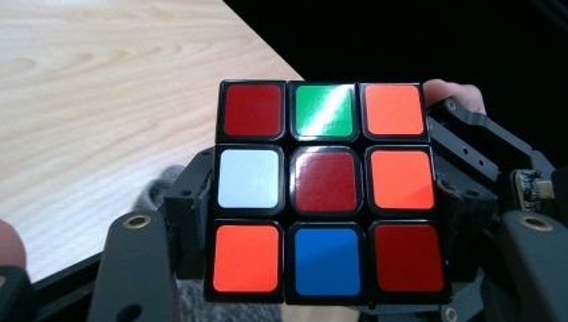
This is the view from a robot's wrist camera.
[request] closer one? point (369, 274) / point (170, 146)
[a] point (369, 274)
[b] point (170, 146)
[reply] a
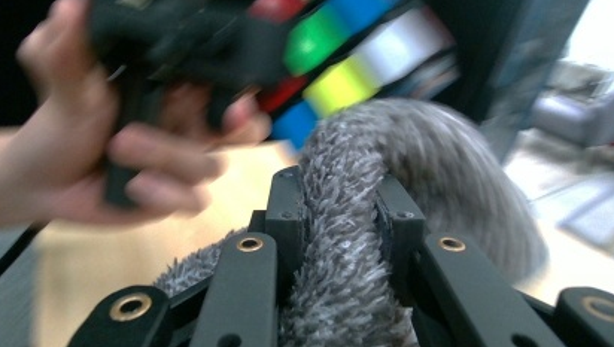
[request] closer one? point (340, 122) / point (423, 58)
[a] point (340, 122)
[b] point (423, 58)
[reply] a
